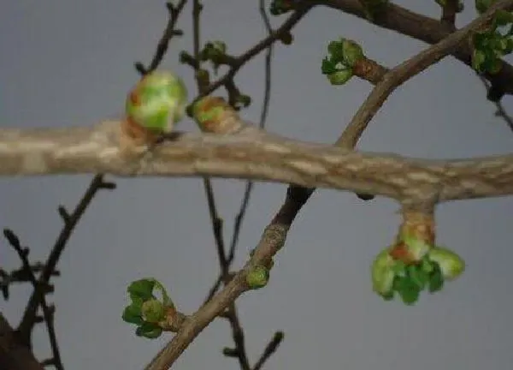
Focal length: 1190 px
Question: How far is the green bud @ (157, 101) from where the picture was taken, in cm? Round it. Just the number.
Answer: 20

Question: What's the distance from my viewpoint to pixel (169, 314), in cm? Round it. Just the number.
Answer: 28

Question: How far back from the lens is the leaf cluster @ (147, 307), in cm? Round it. Just the number.
Answer: 28

Question: Is it more than 10 cm from the camera to pixel (389, 267)?
Answer: Yes.

